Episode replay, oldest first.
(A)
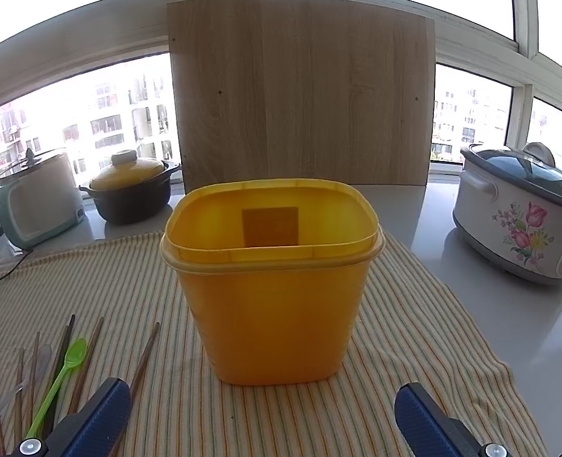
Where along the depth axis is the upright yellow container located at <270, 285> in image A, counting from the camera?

18.2cm

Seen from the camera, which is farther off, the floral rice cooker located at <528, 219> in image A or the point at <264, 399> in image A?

The floral rice cooker located at <528, 219> in image A

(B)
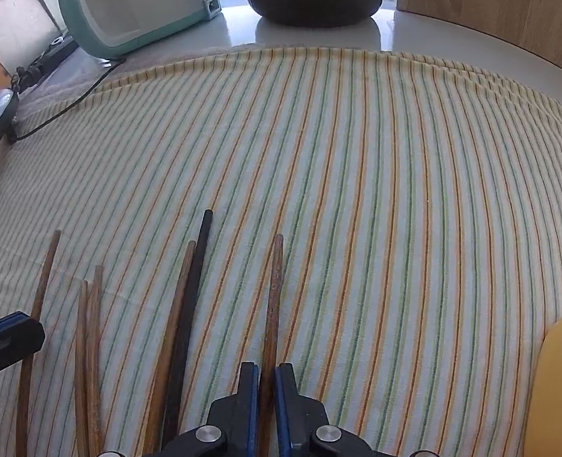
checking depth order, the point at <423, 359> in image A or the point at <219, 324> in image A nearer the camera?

The point at <219, 324> in image A

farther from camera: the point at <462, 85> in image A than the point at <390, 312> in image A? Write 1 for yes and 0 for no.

1

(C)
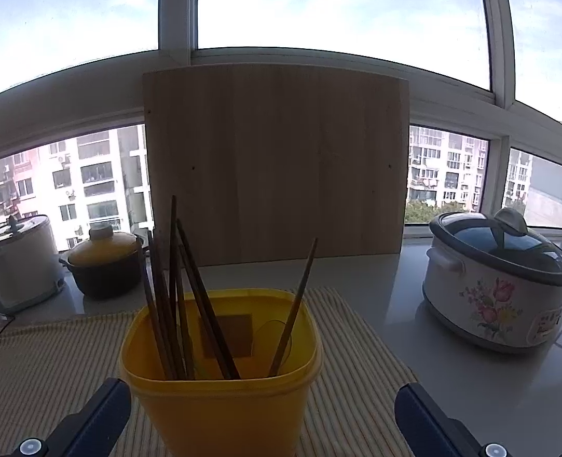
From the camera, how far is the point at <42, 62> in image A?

47.8cm

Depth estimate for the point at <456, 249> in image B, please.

14.3cm

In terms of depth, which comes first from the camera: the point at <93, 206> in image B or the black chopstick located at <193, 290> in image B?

The black chopstick located at <193, 290> in image B

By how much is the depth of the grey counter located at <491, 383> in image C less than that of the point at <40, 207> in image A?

14.5cm

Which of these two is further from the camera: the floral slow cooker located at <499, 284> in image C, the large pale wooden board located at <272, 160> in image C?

The large pale wooden board

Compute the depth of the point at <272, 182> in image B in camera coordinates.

17.3cm

